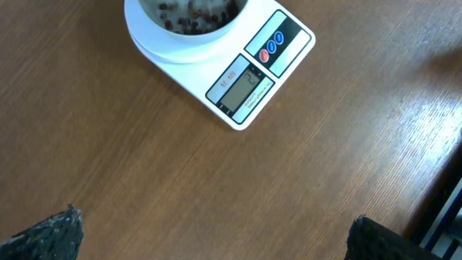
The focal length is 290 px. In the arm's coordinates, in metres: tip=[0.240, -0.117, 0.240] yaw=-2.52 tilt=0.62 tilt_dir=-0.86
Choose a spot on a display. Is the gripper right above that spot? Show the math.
Display: at (241, 88)
Going straight down, the gripper lands at: (232, 190)
Error right in the image ~ 0.012 m
Error up in the image ~ 0.119 m
Image right, in the arm's axes = (cos(yaw), sin(yaw)) = (cos(-2.52), sin(-2.52)) = (-0.813, -0.582)
Image up, in the arm's axes = (-sin(yaw), cos(yaw)) = (0.582, -0.813)
Move = error right * image right + error up * image up = 0.012 * (-0.813, -0.582) + 0.119 * (0.582, -0.813) = (0.060, -0.104) m
Goal = tip + move = (0.240, -0.117) + (0.060, -0.104) = (0.300, -0.221) m
Length of the move = sqrt(0.060**2 + (-0.104)**2) = 0.120 m
Lined up (within 0.02 m)? 0.120 >= 0.02, so no
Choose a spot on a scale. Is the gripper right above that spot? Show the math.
Scale: at (233, 70)
Going straight down, the gripper lands at: (232, 190)
Error right in the image ~ 0.002 m
Error up in the image ~ 0.141 m
Image right, in the arm's axes = (cos(yaw), sin(yaw)) = (cos(-2.52), sin(-2.52)) = (-0.813, -0.582)
Image up, in the arm's axes = (-sin(yaw), cos(yaw)) = (0.582, -0.813)
Move = error right * image right + error up * image up = 0.002 * (-0.813, -0.582) + 0.141 * (0.582, -0.813) = (0.080, -0.116) m
Goal = tip + move = (0.240, -0.117) + (0.080, -0.116) = (0.320, -0.233) m
Length of the move = sqrt(0.080**2 + (-0.116)**2) = 0.141 m
Lined up (within 0.02 m)? 0.141 >= 0.02, so no
